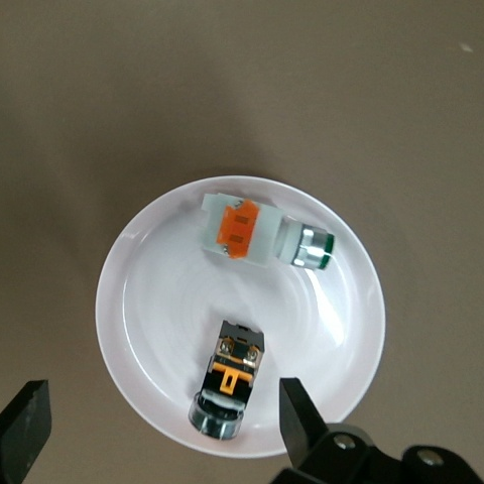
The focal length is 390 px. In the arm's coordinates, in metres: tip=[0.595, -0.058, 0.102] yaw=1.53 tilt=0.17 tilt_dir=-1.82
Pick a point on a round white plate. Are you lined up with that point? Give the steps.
Round white plate: pixel (165, 296)
Where the gripper would land: (198, 317)
Error right in the picture: about -0.023 m
Error up in the picture: about 0.014 m
Picture right, in the arm's axes = (cos(yaw), sin(yaw)) = (cos(1.53), sin(1.53)) = (0.041, 0.999)
Picture up, in the arm's axes = (-sin(yaw), cos(yaw)) = (-0.999, 0.041)
Move = error right * picture right + error up * picture up = -0.023 * (0.041, 0.999) + 0.014 * (-0.999, 0.041) = (-0.015, -0.022) m
Goal = tip + move = (0.595, -0.058) + (-0.015, -0.022) = (0.580, -0.080) m
Length of the move = sqrt((-0.015)^2 + (-0.022)^2) = 0.027 m
Lined up (within 0.02 m)? 0.027 >= 0.02, so no
